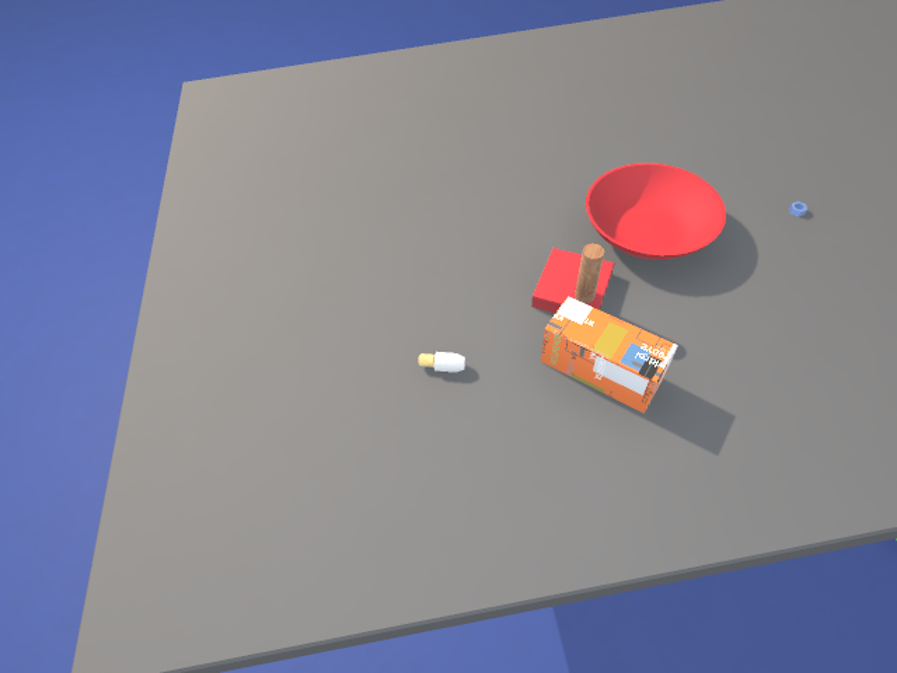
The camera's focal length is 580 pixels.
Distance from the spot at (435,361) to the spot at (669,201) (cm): 29.1
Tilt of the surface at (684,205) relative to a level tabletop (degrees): 39
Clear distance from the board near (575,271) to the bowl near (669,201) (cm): 1.2
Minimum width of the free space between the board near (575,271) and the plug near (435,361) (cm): 8.2
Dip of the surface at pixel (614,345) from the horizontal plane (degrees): 0
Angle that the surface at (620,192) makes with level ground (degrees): 43
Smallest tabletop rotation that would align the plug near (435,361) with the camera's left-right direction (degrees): 8
